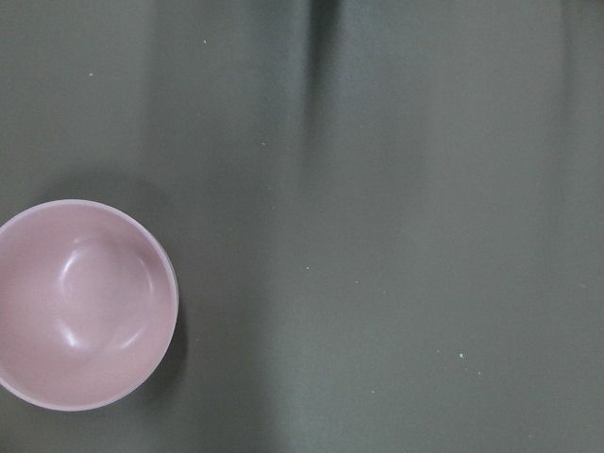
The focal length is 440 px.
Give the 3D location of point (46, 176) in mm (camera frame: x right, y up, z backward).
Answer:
(-197, 38, -335)

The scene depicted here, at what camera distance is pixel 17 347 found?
0.304 metres

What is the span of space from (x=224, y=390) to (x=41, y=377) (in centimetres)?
12.6

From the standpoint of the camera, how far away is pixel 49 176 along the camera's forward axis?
1.099ft

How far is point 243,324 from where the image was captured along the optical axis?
0.334m

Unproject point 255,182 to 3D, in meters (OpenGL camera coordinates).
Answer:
(-0.037, 0.033, -0.337)

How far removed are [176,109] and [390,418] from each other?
0.946ft

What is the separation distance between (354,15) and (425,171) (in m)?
0.134

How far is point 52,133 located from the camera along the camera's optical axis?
0.335 meters

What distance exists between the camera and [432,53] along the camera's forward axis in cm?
34.2

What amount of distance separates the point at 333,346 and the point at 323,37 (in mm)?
240

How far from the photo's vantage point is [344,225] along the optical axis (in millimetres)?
337

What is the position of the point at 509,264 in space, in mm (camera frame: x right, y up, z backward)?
(160, -31, -339)

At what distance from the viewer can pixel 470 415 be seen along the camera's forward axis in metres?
0.335

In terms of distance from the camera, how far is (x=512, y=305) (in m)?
0.338

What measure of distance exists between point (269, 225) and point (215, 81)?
0.119 m

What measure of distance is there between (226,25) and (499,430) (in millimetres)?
377

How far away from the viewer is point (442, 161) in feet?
1.115
